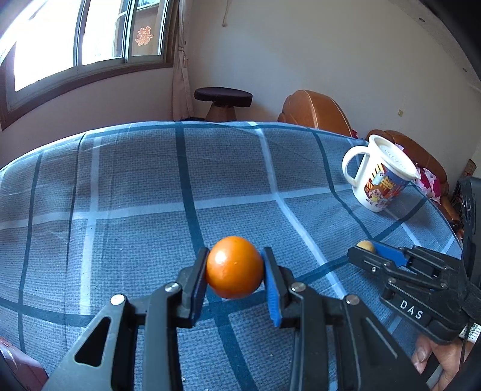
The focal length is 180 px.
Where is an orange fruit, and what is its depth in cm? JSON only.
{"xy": [234, 268], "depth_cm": 9.2}
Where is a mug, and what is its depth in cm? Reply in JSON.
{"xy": [384, 171], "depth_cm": 18.6}
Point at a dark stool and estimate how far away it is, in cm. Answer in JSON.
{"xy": [224, 98], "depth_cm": 155.3}
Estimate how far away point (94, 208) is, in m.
0.147
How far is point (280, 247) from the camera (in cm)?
16.6
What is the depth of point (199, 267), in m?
0.094
